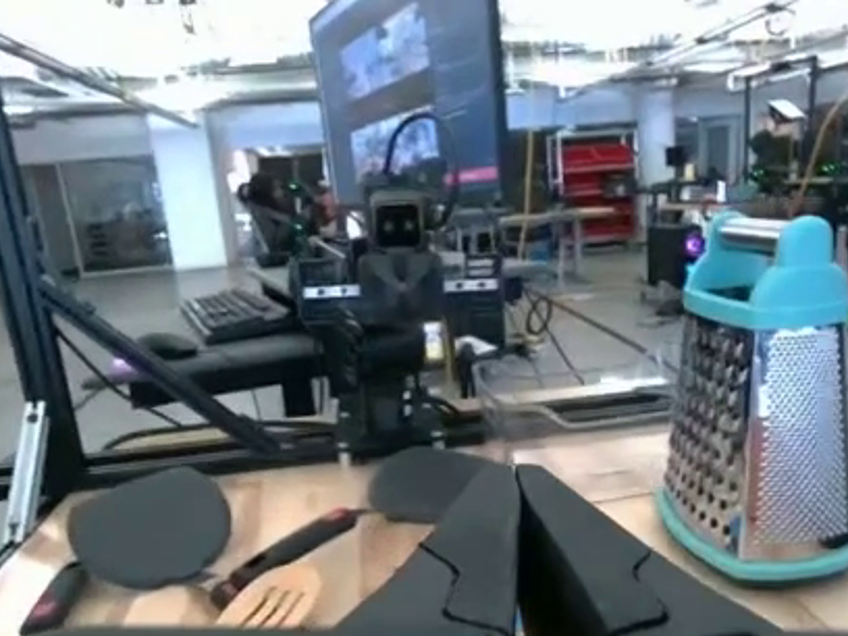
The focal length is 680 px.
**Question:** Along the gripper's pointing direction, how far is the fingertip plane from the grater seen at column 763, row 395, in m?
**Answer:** 0.324 m.

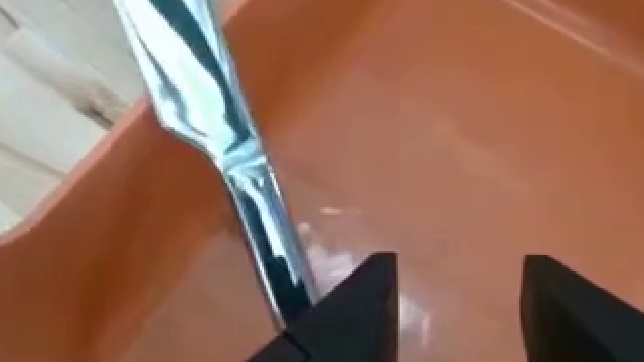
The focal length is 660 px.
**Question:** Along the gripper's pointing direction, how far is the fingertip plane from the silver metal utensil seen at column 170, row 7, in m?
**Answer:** 0.031 m.

